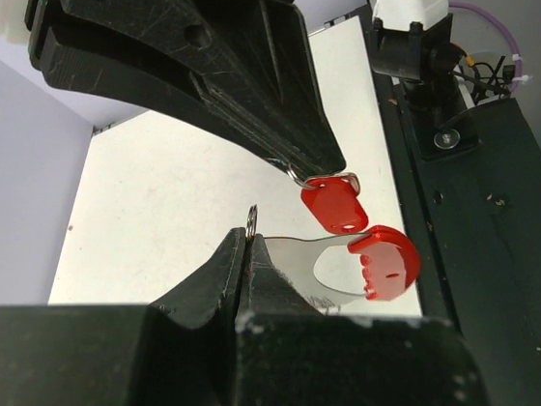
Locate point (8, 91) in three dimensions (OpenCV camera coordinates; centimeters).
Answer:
(-57.0, -24.2, 79.5)

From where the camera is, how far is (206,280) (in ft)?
0.308

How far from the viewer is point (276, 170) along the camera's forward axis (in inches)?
24.12

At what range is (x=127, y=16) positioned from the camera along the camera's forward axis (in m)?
0.117

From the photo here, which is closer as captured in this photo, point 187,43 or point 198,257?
point 187,43

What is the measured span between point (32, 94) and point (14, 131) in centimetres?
11.7

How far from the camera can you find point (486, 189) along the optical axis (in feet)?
1.465

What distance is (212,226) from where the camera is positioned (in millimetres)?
625

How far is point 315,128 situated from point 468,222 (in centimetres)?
35.7

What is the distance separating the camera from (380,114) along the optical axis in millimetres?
567

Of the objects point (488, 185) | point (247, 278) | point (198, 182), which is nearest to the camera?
point (247, 278)

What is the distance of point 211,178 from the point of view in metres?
0.677

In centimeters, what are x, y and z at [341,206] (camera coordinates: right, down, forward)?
(3.1, 0.1, 16.8)

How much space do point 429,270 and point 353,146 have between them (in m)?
0.211

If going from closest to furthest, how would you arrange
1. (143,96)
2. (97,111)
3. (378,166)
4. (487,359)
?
(143,96)
(487,359)
(378,166)
(97,111)

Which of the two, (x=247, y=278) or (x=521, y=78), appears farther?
(x=521, y=78)

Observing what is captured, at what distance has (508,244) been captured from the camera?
0.412 metres

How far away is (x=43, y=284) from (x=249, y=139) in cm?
78.4

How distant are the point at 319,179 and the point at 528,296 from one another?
0.340m

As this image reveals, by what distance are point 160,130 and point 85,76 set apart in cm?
70.9

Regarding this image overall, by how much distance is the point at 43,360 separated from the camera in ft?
0.100

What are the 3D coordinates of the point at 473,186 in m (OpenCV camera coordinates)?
(0.242, -0.020, 0.456)
